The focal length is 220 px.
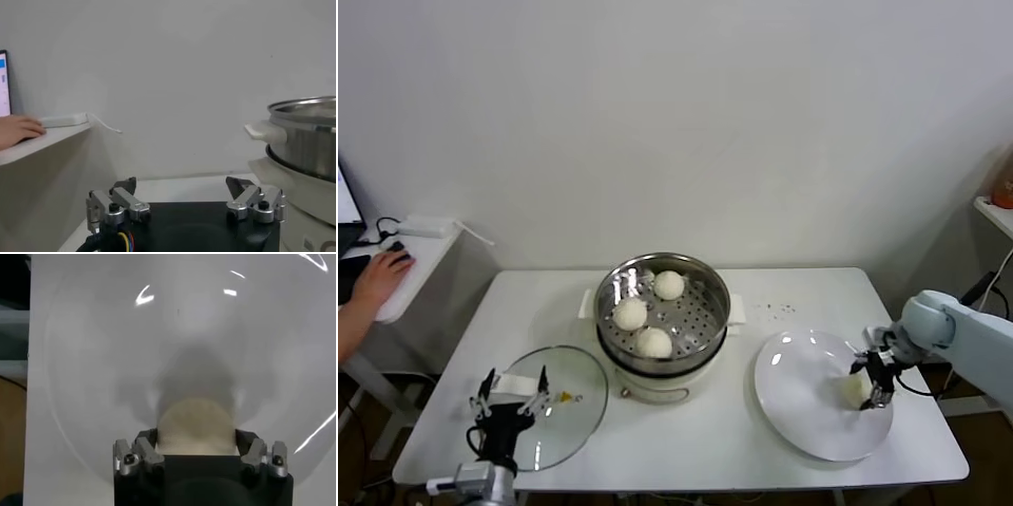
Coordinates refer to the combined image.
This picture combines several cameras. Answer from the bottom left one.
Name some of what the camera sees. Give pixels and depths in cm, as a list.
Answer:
- baozi (194, 424): 23.2 cm
- plate (101, 357): 24.2 cm

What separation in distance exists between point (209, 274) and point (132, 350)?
119mm

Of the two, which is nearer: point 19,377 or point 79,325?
point 79,325

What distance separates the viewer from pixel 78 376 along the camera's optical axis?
23.5 cm

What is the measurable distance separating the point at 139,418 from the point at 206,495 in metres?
0.13

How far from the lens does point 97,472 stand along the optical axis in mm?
221

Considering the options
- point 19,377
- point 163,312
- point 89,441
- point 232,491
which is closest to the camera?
point 232,491

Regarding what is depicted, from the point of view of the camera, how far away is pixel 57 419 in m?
0.22

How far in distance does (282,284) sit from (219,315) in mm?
79

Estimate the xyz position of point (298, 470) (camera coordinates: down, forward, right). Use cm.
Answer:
(9.6, 22.7, 14.0)

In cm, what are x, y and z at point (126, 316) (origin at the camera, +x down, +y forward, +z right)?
(-6.8, 24.6, -4.5)

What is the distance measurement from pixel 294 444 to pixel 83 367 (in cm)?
23.9

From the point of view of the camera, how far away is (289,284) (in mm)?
237

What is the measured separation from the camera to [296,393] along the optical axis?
0.777ft

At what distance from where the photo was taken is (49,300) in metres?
0.26

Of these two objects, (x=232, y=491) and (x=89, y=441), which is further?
(x=89, y=441)

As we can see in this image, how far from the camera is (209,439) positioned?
22.6 centimetres

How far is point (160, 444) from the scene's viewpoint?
0.23 metres
